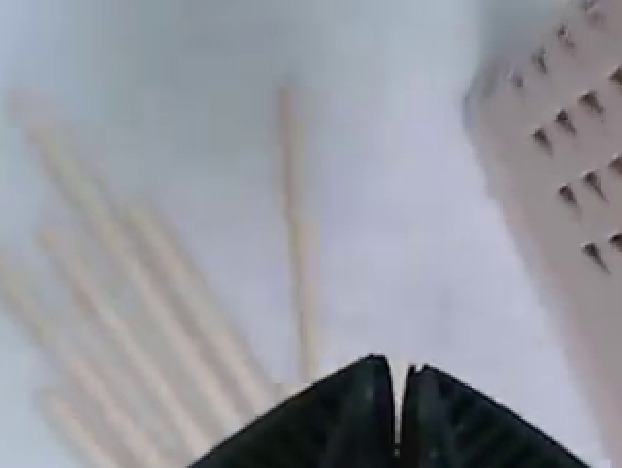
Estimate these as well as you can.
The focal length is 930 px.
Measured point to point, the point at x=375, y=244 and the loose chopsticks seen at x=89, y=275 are 6.7 centimeters apart.
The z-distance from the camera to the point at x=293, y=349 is 23.0 centimeters.
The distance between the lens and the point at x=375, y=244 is 23.2 centimeters.
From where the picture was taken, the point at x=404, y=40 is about 22.9 centimeters away.
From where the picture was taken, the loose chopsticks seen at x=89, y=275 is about 22.7 centimeters away.
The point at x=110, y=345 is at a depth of 22.9 centimeters.
